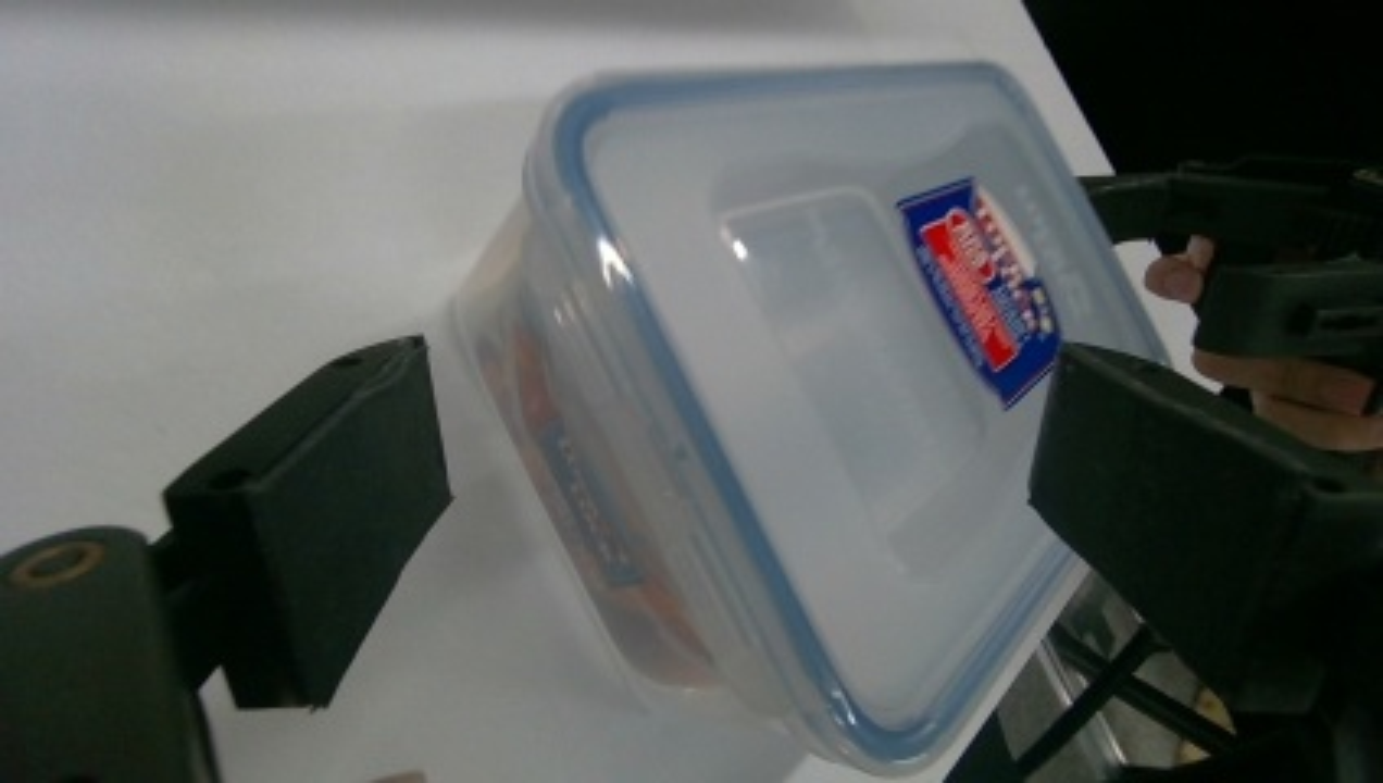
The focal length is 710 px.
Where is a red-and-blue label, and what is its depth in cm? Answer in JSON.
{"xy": [986, 288], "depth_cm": 16.5}
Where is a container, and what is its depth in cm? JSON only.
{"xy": [784, 285], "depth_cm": 12.5}
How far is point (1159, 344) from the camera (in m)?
0.221
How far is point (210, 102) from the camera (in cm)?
14.5
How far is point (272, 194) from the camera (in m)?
0.146
